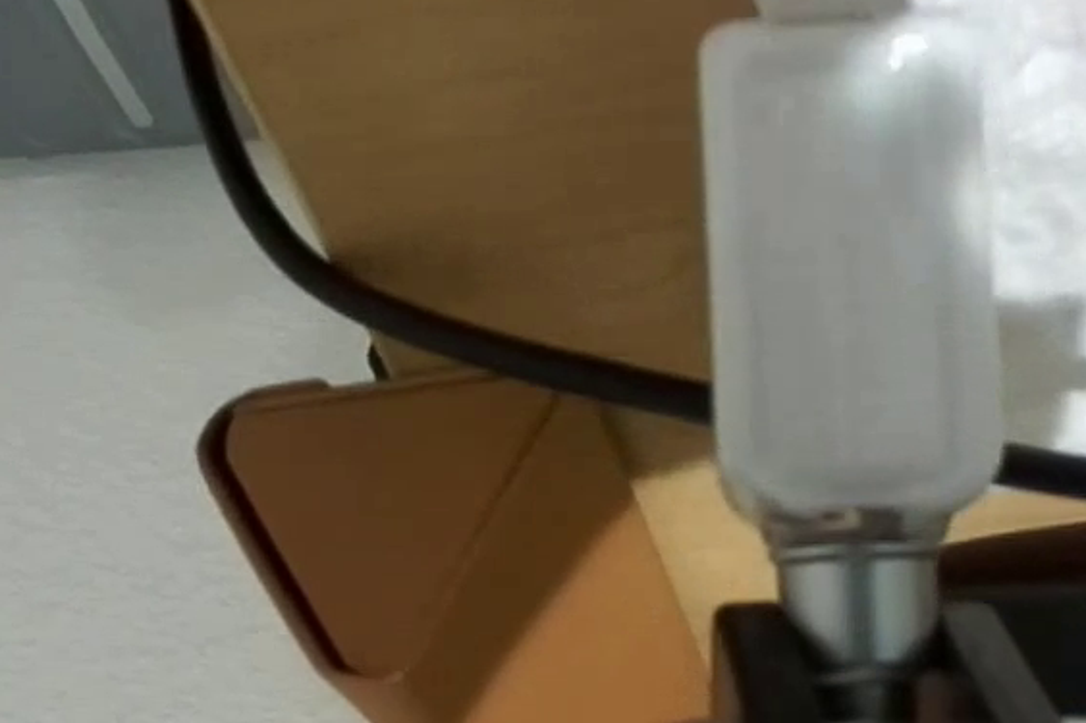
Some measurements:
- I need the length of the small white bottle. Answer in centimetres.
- ~7.1cm
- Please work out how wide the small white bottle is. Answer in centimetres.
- ~3.1cm
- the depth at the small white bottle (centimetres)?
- ~15.1cm
